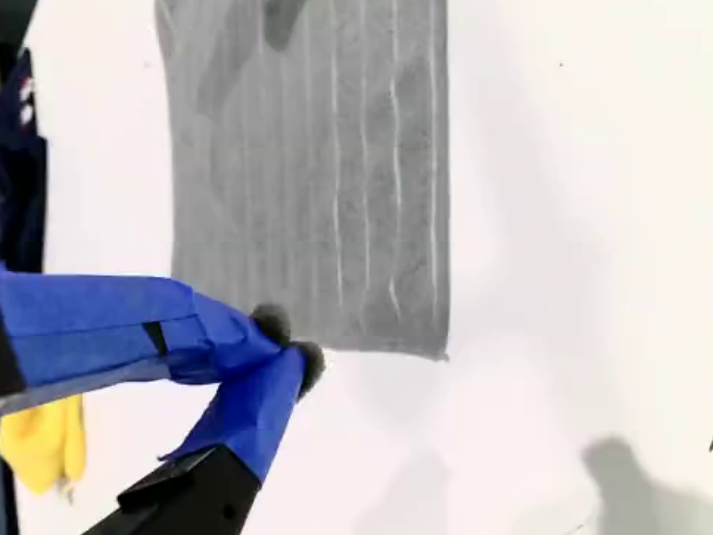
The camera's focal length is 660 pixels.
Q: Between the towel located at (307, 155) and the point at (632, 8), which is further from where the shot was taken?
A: towel located at (307, 155)
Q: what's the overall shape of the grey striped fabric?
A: roughly a rectangle
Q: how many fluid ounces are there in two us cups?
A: 16 fluid ounces
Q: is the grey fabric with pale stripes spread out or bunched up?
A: it's spread out pretty flat.
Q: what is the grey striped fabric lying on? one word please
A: table
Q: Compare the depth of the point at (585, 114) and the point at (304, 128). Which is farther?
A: point at (304, 128)
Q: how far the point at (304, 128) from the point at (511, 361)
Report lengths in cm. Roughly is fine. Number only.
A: 16
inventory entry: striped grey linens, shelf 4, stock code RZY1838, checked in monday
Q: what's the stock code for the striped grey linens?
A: the stock code is RZY1838.
